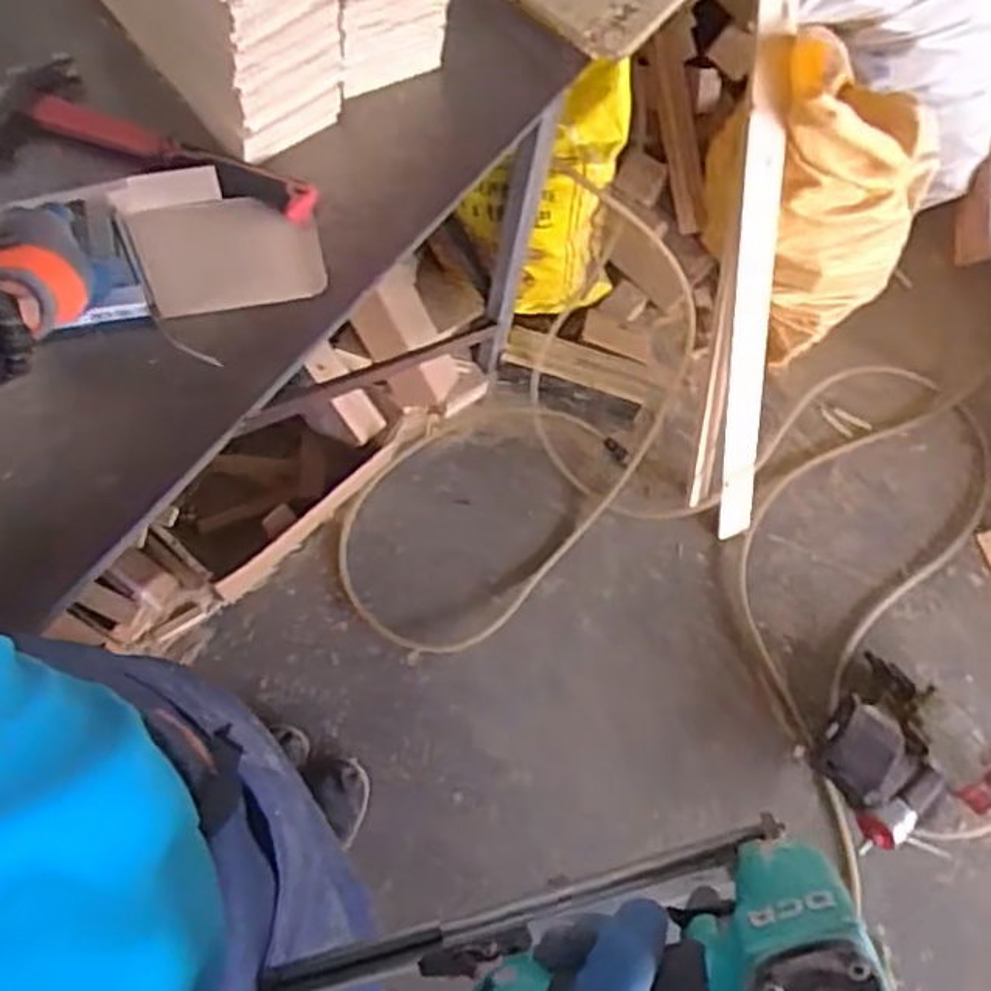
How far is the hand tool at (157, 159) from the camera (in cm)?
86.0
